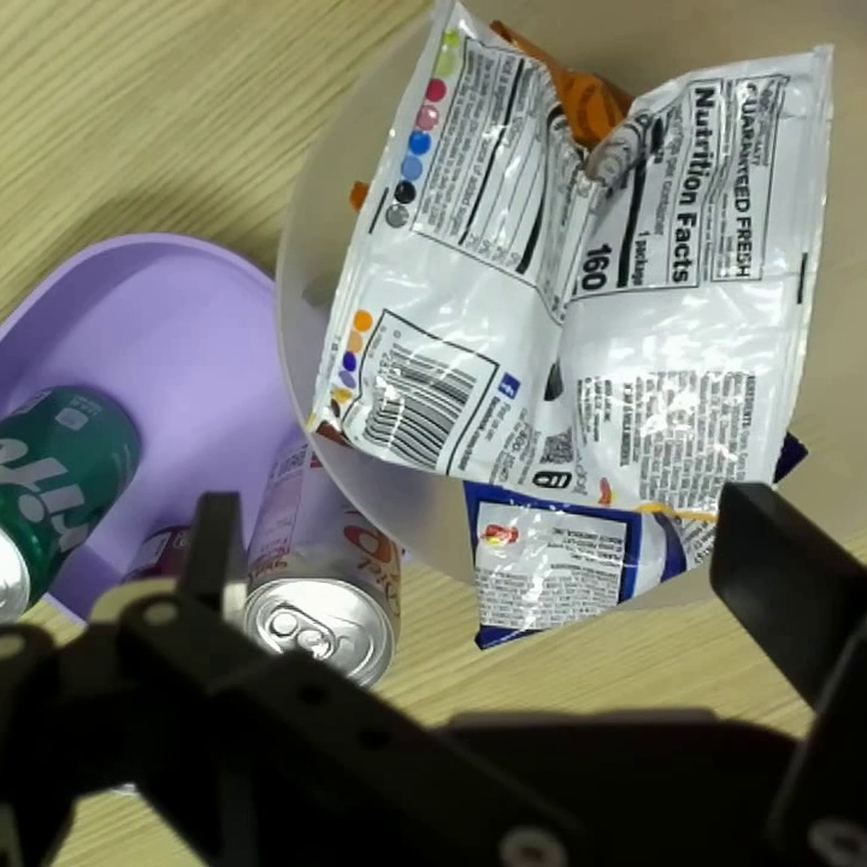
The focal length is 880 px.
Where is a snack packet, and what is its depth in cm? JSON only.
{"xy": [571, 323], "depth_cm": 22.3}
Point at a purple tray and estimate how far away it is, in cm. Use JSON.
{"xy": [142, 326], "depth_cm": 36.4}
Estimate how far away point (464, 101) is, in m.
0.203
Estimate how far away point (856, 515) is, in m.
0.269
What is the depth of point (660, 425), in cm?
22.4
